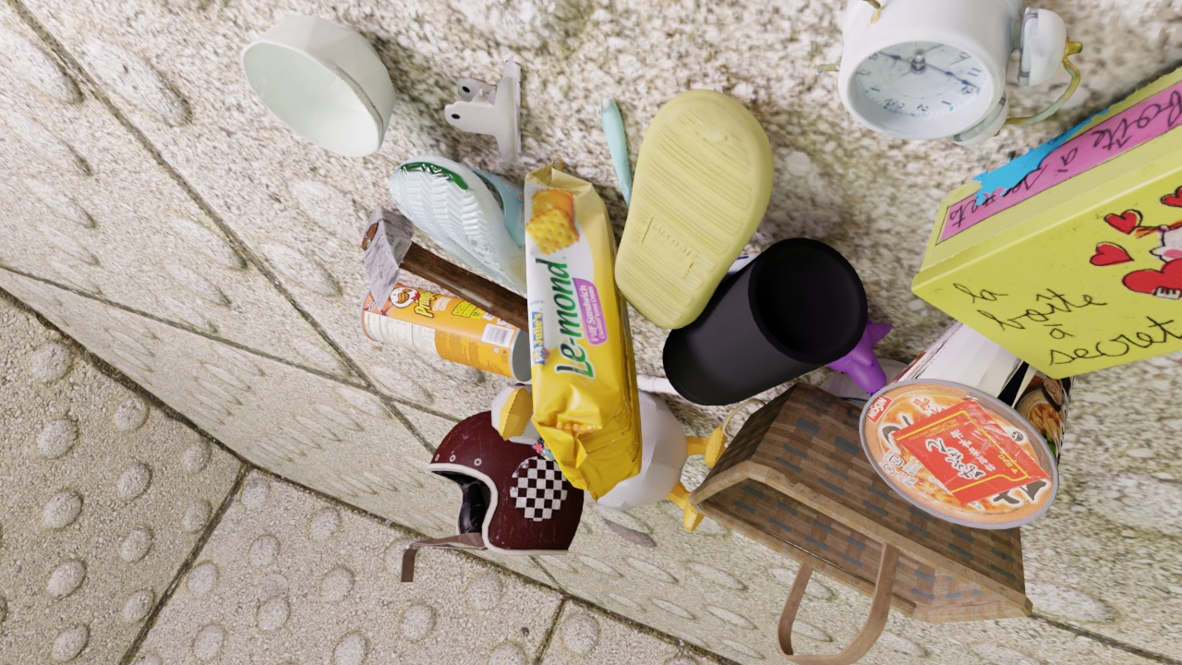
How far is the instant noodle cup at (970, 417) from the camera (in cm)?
57.7
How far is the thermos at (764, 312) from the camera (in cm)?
64.1
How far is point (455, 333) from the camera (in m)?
0.945
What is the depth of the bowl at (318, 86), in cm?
65.0
